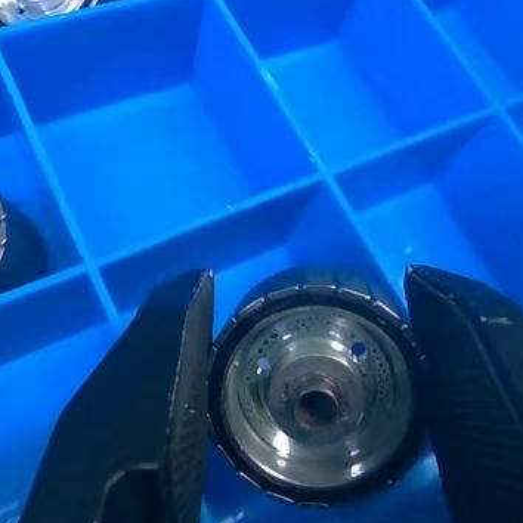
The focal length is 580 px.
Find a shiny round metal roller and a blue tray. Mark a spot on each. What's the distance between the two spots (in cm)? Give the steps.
Shiny round metal roller: pixel (312, 392), depth ~ 8.6 cm
Blue tray: pixel (371, 77), depth ~ 17.3 cm
Gap in the image plane ~ 7.6 cm
Depth gap = 17.3 - 8.6 = 8.7 cm
Straight-line distance = sqrt(gap in the image plane**2 + depth gap**2) = sqrt(7.6**2 + 8.7**2) = 11.6 cm
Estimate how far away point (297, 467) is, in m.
0.085
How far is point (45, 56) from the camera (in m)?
0.132
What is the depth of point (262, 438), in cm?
8.7
